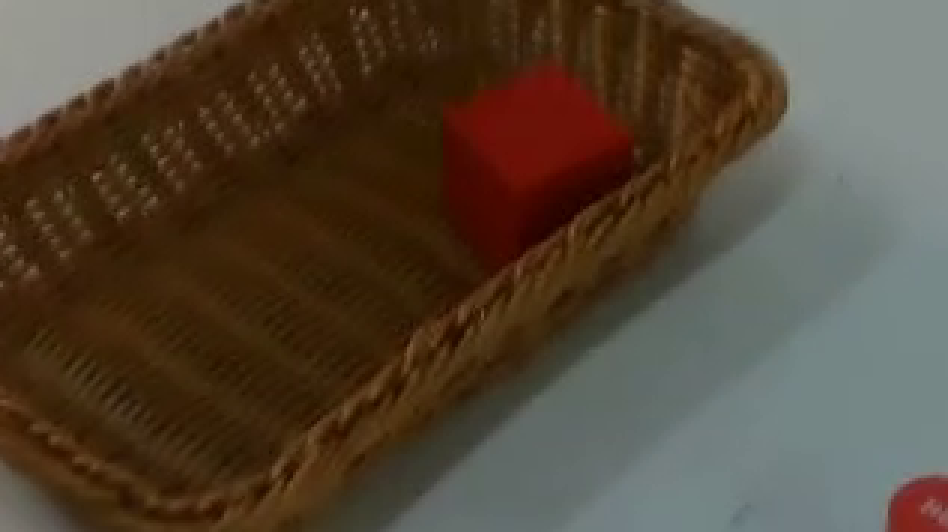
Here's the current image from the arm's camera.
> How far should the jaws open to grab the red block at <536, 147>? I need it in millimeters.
66 mm.
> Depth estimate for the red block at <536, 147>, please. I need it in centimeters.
60.6 cm.
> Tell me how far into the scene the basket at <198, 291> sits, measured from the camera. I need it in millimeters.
638 mm.
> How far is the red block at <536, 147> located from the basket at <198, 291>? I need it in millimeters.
132 mm.
